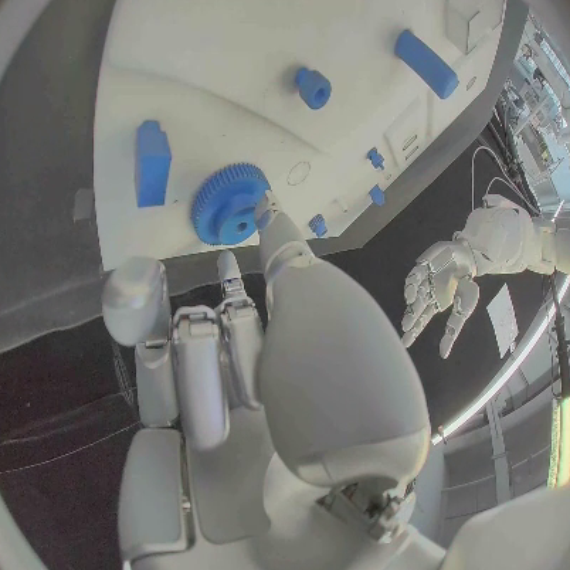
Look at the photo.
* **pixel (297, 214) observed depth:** 8.5 in.
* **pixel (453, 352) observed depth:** 30.7 in.
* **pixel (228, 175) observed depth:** 4.2 in.
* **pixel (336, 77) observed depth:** 3.2 in.
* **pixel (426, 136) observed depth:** 7.9 in.
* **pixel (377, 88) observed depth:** 3.9 in.
